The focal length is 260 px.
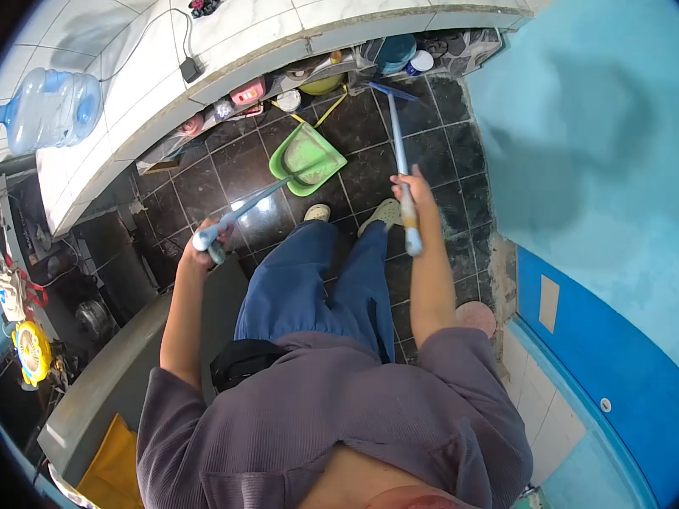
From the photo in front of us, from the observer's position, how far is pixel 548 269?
1.001 metres

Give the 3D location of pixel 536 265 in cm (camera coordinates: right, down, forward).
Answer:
(105.2, 6.6, 111.3)

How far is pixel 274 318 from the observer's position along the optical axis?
1.615 feet

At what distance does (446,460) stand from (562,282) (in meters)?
1.177

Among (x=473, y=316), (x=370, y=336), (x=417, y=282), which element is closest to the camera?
(x=417, y=282)

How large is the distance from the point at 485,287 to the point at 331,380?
1.560 meters

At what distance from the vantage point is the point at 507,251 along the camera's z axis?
1.357 metres

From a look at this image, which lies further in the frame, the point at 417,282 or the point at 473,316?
the point at 473,316

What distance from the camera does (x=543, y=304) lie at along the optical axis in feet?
3.675

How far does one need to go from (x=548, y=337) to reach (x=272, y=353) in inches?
59.19

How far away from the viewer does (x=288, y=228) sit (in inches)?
52.74

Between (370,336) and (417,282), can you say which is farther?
(370,336)

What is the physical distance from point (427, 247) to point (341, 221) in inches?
35.18

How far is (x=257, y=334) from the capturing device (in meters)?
0.471

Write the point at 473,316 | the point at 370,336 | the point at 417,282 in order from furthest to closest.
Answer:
1. the point at 473,316
2. the point at 370,336
3. the point at 417,282

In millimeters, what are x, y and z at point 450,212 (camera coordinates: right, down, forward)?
(609, -230, 1332)

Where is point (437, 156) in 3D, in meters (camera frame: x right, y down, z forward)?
(0.501, -0.509, 1.218)

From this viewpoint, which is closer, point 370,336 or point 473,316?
point 370,336

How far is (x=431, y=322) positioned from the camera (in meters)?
0.403

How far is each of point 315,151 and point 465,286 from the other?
46.57 inches

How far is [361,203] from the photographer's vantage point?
1318 mm

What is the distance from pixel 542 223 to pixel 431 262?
81.9 centimetres

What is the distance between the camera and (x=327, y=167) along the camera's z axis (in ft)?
3.845
